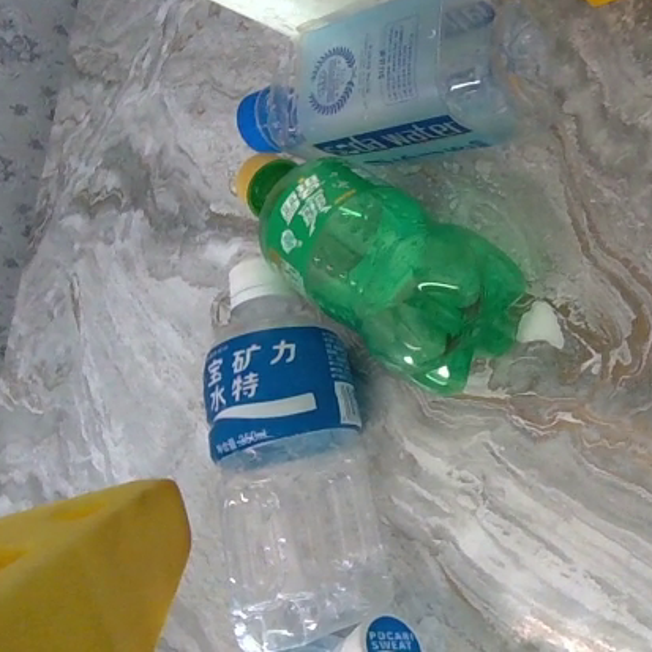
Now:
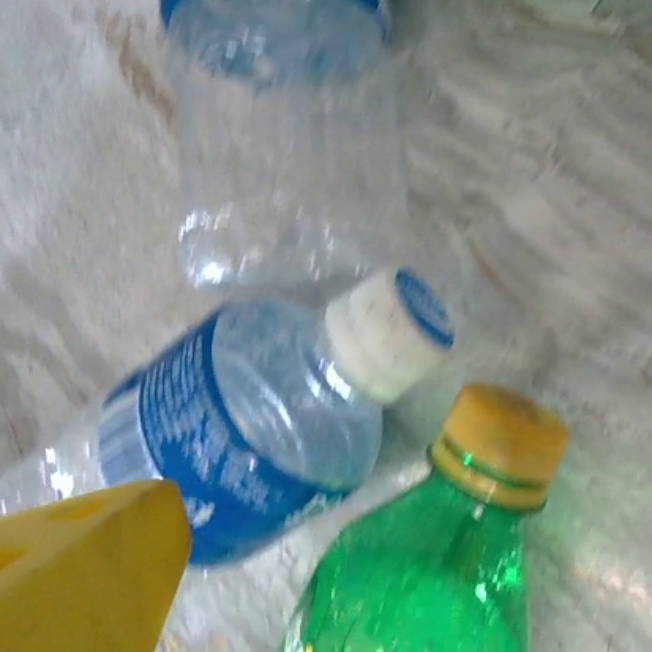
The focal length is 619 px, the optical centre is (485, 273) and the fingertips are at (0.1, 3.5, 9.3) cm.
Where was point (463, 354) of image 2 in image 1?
out of view
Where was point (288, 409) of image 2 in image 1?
out of view
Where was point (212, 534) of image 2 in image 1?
out of view
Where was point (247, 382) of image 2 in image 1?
out of view
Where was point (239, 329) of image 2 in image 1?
out of view
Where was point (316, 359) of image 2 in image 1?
out of view
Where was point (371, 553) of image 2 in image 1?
out of view
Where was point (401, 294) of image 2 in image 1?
[370, 644]
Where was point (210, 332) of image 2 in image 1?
out of view
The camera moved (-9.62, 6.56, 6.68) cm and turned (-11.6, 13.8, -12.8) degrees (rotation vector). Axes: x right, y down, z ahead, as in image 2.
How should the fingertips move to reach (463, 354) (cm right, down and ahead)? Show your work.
Same point in image 1: out of view, so can't triangulate
Estimated depth ≈ 19.1 cm
Right of the camera = (x − centre x) × depth / focal length = (463 − 485) × 19.1 / 619 = -0.7 cm
Down from the camera = (y − centre y) × depth / focal length = (354 − 273) × 19.1 / 619 = 2.5 cm
Offset = (right, down, depth) − fingertips = (-0.7, 2.5, 19.1) − (0.1, 3.5, 9.3) = (-0.8, -1.0, 9.8) cm
Between the fingers? no
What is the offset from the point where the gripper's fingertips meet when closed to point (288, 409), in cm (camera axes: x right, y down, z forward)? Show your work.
Same point in image 1: out of view, so can't triangulate
Estimated depth ≈ 15.1 cm
Right of the camera = (x − centre x) × depth / focal length = (288 − 485) × 15.1 / 619 = -4.8 cm
Down from the camera = (y − centre y) × depth / focal length = (409 − 273) × 15.1 / 619 = 3.3 cm
Offset = (right, down, depth) − fingertips = (-4.8, 3.3, 15.1) − (0.1, 3.5, 9.3) = (-4.9, -0.2, 5.8) cm
Between the fingers? no
